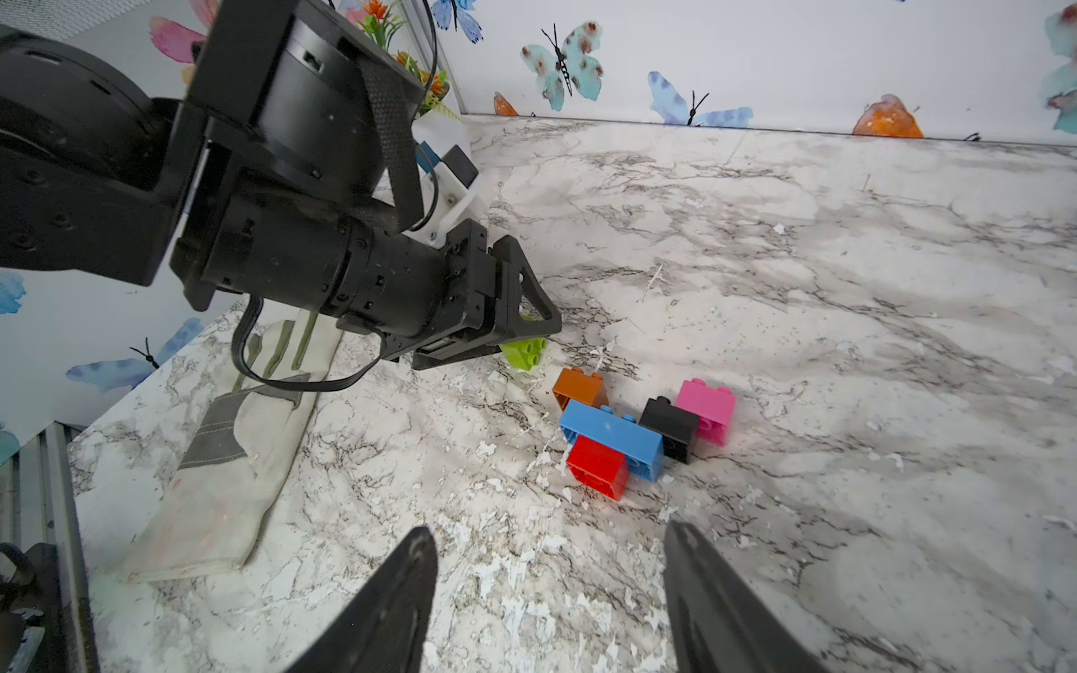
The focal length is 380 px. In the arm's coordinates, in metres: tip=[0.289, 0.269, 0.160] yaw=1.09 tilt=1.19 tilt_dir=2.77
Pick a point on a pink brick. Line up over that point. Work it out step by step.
Pink brick: at (712, 402)
Where the gripper would land: (616, 623)
Offset right in the image ≈ 0.074 m
Offset up in the image ≈ 0.098 m
Image right, in the arm's axes = (cos(yaw), sin(yaw)) = (cos(1.09), sin(1.09)) = (0.462, 0.887)
Image up, in the arm's axes = (-sin(yaw), cos(yaw)) = (-0.887, 0.462)
Move = offset right × image right + offset up × image up = 0.074 × (0.462, 0.887) + 0.098 × (-0.887, 0.462) = (-0.053, 0.111) m
Target = tip + move = (0.289, 0.269) + (-0.053, 0.111) = (0.236, 0.380) m
Distance to move = √((-0.053)² + 0.111²) = 0.123 m
Lined up before moving (within 0.02 m)? 0.123 ≥ 0.02, so no
